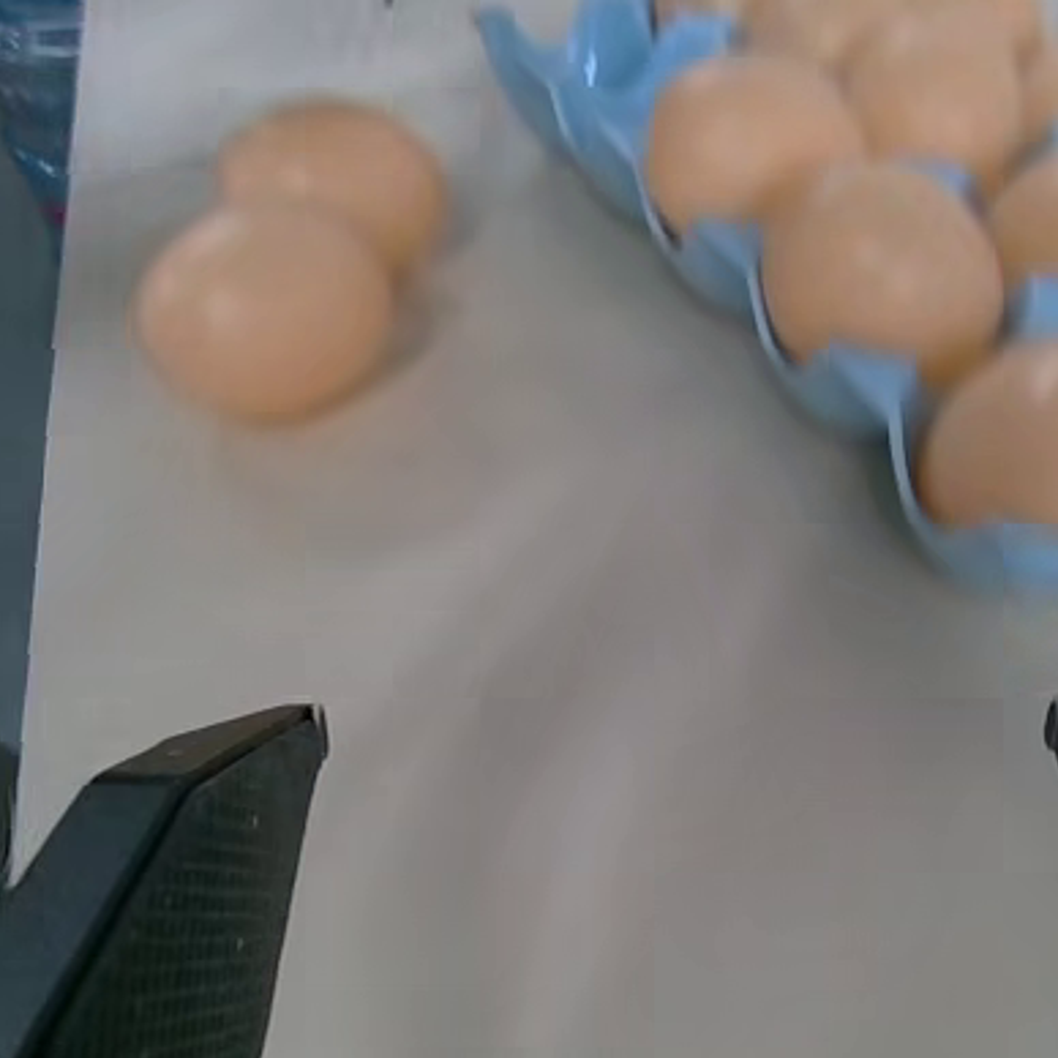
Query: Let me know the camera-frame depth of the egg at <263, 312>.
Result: About 7.7 inches
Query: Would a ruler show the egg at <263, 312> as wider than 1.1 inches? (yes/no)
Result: Yes
